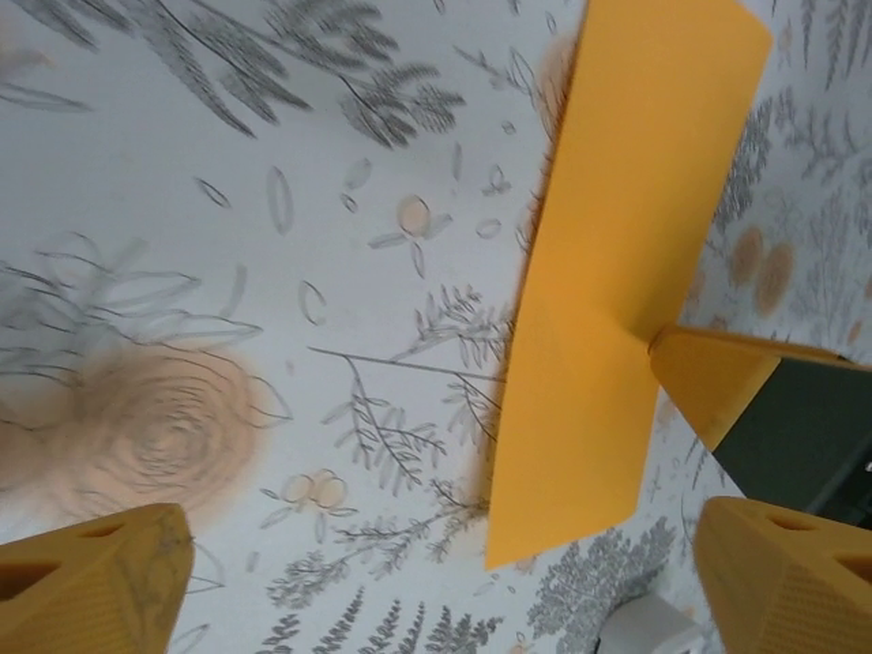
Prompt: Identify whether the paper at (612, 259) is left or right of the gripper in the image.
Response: right

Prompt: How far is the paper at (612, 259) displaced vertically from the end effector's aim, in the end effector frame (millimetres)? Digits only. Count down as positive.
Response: -13

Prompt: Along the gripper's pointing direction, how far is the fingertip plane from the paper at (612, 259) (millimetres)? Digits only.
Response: 110

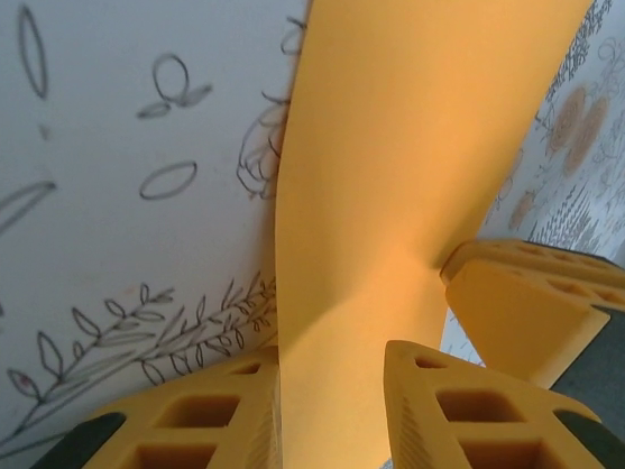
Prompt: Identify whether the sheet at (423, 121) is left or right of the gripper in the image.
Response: right

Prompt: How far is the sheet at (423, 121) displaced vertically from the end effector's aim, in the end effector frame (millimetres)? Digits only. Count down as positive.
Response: -45

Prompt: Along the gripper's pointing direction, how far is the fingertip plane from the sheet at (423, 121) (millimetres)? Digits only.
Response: 26

